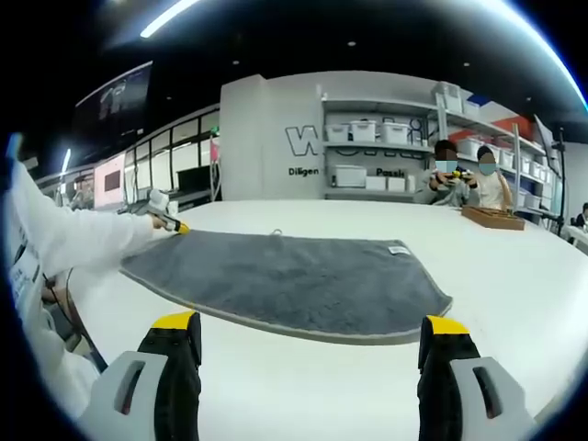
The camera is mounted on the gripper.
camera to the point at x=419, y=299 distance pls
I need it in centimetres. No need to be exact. About 24 centimetres.
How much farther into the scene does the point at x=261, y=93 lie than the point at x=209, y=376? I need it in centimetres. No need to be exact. About 226 centimetres.
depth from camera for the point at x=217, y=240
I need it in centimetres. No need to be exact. About 52 centimetres.
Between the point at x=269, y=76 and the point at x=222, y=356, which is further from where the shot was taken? The point at x=269, y=76.
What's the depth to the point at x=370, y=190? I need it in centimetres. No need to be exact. About 217 centimetres.
